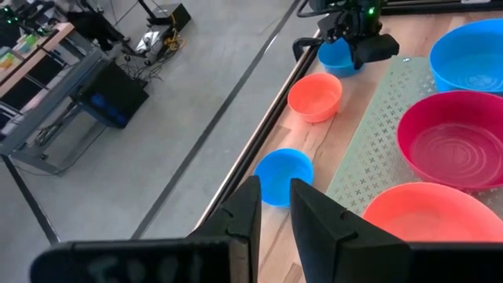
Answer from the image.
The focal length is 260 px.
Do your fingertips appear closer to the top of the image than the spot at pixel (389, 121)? no
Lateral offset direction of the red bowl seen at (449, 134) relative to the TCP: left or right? right
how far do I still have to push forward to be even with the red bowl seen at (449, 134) 8 inches
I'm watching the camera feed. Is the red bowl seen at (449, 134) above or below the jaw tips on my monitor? above
